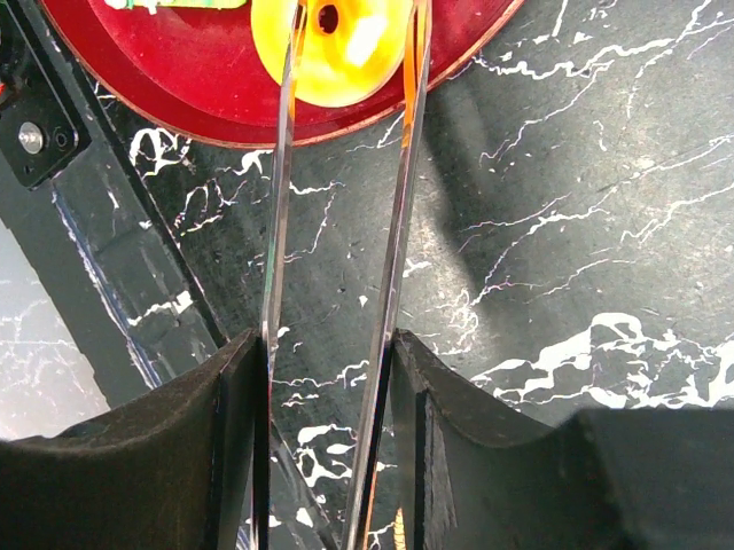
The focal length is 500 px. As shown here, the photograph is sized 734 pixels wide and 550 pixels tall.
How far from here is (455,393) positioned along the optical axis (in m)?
0.09

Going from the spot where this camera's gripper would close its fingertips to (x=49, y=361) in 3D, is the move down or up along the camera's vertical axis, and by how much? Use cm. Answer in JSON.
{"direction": "down", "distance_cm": 4.8}

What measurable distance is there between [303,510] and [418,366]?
264 mm

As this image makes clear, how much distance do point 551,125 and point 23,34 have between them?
1.027ft

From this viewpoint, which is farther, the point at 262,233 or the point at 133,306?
the point at 133,306

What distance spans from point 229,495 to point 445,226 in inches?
6.84

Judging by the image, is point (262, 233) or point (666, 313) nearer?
point (666, 313)

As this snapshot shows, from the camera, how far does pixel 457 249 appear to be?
24.6cm

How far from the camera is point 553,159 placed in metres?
0.22

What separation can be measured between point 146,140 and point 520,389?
0.830 feet

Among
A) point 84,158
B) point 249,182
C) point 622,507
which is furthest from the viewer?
point 84,158

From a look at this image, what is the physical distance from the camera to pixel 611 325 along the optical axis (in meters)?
0.23

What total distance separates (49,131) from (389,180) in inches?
8.96

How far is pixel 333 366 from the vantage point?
0.946 ft

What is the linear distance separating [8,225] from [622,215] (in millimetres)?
396

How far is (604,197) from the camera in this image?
0.22 metres

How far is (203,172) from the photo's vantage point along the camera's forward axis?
0.28 metres

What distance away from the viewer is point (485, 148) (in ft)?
0.75

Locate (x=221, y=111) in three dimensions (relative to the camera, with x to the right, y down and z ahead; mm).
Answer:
(-78, -88, 265)

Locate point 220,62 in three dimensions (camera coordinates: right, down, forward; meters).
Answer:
(-0.077, -0.112, 0.258)

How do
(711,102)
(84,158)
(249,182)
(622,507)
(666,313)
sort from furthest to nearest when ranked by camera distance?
(84,158), (249,182), (666,313), (711,102), (622,507)

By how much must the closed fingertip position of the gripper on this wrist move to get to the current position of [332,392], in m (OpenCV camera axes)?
(-0.008, 0.050, 0.145)

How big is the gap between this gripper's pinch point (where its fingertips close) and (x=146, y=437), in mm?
84

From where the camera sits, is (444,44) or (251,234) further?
(251,234)

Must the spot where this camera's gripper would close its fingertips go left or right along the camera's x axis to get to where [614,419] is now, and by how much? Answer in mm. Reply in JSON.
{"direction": "right", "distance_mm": 30}

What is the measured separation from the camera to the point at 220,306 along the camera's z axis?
30.5cm

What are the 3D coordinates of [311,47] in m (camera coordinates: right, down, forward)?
(-0.023, -0.094, 0.204)
